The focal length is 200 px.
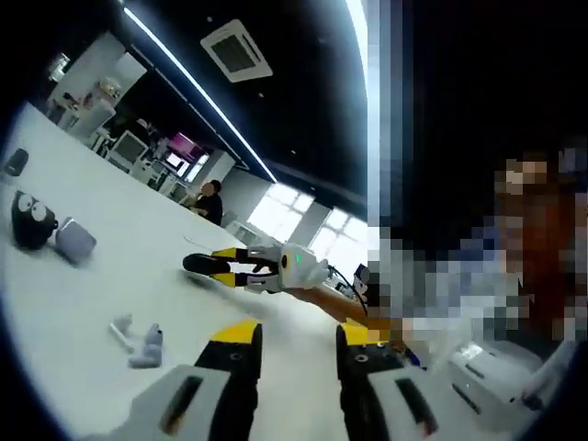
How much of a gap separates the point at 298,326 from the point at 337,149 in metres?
2.987

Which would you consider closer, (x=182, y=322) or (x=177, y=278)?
(x=182, y=322)

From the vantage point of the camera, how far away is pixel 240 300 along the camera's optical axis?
1.068ft

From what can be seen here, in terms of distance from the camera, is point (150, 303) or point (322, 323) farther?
point (322, 323)

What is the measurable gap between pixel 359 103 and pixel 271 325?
2334 millimetres

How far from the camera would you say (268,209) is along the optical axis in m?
5.397

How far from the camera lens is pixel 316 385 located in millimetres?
181

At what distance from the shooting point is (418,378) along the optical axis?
0.045 meters

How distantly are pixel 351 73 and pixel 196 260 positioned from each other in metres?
2.152

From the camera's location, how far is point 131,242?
219 mm

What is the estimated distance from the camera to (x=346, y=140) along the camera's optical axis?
2.540 meters

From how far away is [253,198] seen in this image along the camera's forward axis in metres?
5.434

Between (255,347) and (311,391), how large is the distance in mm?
143

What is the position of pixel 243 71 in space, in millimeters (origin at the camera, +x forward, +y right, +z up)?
(1765, -707, 2075)

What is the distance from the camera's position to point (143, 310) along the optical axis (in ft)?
0.423

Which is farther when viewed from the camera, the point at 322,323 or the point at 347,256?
the point at 347,256

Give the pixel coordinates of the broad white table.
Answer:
[83,294]

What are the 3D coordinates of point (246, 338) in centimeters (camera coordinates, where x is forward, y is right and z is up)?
(8.6, -2.6, -5.4)
